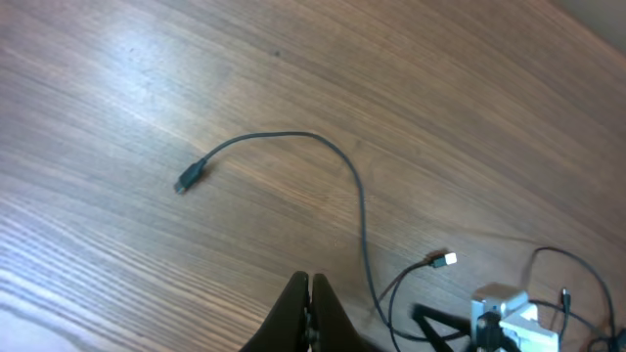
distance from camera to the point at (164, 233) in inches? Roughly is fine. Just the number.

14

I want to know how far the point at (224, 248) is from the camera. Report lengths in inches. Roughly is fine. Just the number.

14

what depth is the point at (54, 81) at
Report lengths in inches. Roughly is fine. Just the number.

13

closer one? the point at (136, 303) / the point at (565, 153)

point at (136, 303)

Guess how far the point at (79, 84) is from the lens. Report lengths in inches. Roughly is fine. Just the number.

13

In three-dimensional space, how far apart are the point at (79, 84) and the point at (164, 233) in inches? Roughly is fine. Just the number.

7

